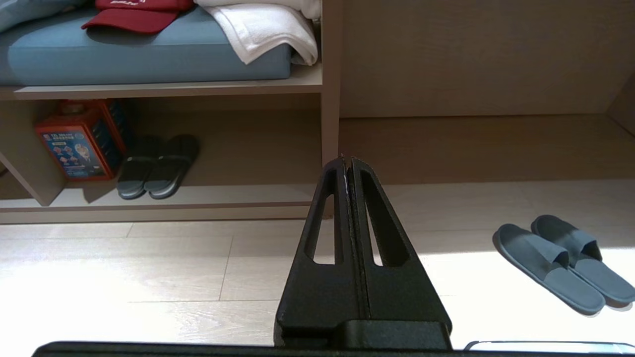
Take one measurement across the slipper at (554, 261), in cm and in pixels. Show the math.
Actual size: about 10.3 cm
Opposite edges: (539, 283), (564, 249)
Size in pixels = sqrt((564 - 539)^2 + (283 - 249)^2) = 42 px
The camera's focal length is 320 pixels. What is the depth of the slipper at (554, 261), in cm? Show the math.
Depth = focal length * actual size / size in pixels = 320 * 10.3 / 42 = 78.5 cm
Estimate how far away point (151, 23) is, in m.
0.643
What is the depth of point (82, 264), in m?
0.857
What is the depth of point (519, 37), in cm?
113.5
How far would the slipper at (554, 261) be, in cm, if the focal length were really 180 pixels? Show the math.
Depth = focal length * actual size / size in pixels = 180 * 10.3 / 42 = 44.1 cm
